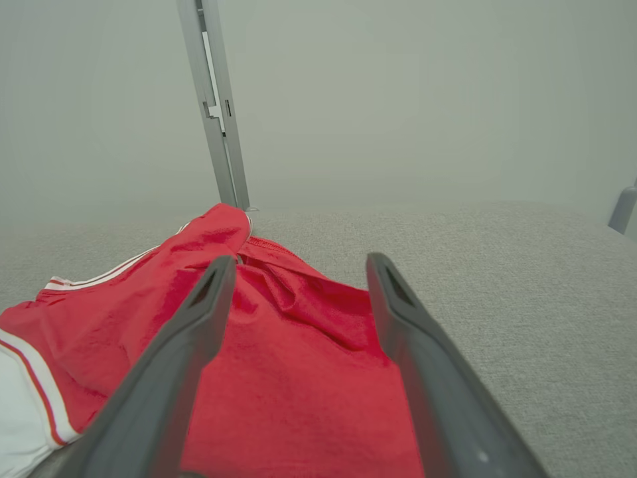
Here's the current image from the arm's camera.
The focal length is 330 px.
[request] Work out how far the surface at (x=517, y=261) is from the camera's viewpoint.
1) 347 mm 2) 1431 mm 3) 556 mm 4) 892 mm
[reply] 1
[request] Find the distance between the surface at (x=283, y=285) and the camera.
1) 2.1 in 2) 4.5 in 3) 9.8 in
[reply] 3
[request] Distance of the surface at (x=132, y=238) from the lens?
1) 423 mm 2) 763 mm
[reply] 1
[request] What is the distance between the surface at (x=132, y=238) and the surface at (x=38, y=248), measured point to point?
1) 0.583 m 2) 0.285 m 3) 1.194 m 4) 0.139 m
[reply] 4
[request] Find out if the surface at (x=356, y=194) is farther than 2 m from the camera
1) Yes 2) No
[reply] 2
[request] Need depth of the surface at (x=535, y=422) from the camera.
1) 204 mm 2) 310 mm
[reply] 1
